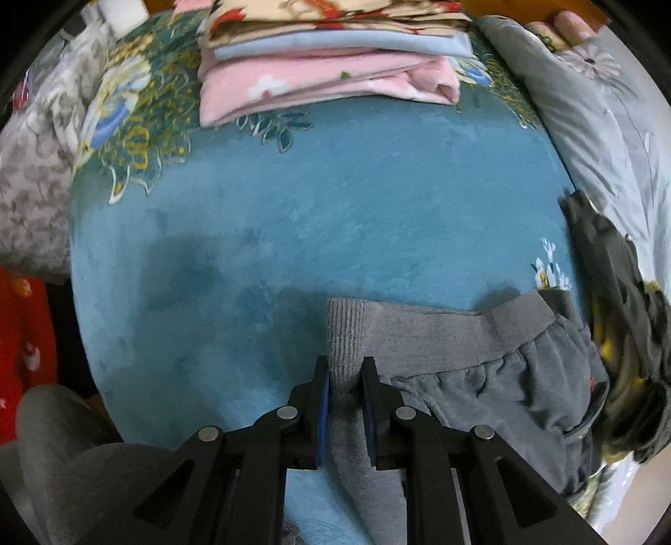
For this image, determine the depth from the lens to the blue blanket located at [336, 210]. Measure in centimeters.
18.8 centimeters.
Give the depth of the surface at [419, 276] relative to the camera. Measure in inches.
7.7 inches.
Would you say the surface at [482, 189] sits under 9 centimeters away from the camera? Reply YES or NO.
NO.
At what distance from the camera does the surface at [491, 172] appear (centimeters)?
22.9 centimeters.
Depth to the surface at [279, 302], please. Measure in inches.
6.8 inches.
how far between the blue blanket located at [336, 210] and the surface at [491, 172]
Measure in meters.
0.193 meters.
